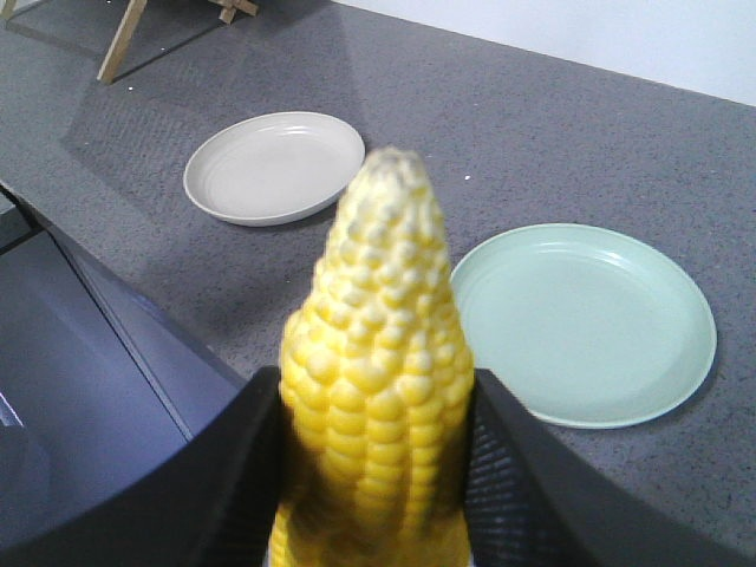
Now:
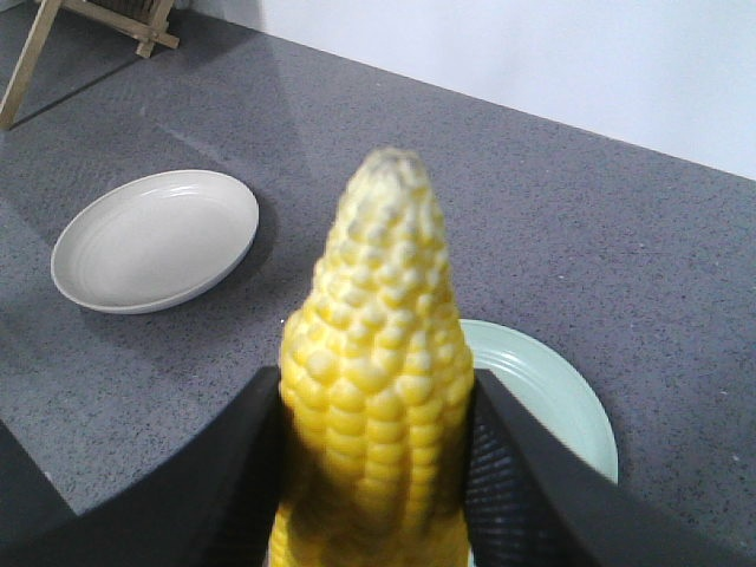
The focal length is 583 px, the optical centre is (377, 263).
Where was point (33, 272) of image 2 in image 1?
[161, 198]
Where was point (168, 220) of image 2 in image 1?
[277, 154]
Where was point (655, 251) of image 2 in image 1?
[725, 175]
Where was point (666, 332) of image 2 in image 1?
[742, 237]
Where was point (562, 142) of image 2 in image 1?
[631, 90]
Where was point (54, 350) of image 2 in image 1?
[195, 255]
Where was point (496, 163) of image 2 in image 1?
[572, 108]
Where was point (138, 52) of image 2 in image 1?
[221, 17]
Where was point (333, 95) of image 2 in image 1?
[410, 53]
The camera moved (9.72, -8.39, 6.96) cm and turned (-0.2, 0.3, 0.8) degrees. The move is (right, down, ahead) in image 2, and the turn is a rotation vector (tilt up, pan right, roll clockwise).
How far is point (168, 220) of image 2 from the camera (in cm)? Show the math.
In image 1: (277, 154)
Lens distortion: small
With the camera's turn undone = (277, 154) rotated by (0.2, -0.3, -0.8) degrees = (272, 153)
Shift in x = 272 - 168 = 104 px
Pixels from centre = 272 - 377 = -105 px
Depth = (focal length * move right - pixels from centre * move ahead) / shift = (583 * 9.72 - (-105) * 6.96) / 104 = (5666.76 - (-730.8)) / 104 = 6397.56 / 104 = 61.5 cm
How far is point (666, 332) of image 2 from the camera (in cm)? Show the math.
In image 1: (742, 237)
Lens distortion: small
With the camera's turn undone = (742, 237) rotated by (0.2, -0.3, -0.8) degrees = (737, 230)
Shift in y = 230 - 332 = -102 px
Pixels from centre = 230 - 263 = -33 px
Depth = (focal length * move down - pixels from centre * move ahead) / shift = (583 * (-8.39) - (-33) * 6.96) / (-102) = (-4891.37 - (-229.68)) / (-102) = -4661.69 / (-102) = 45.7 cm
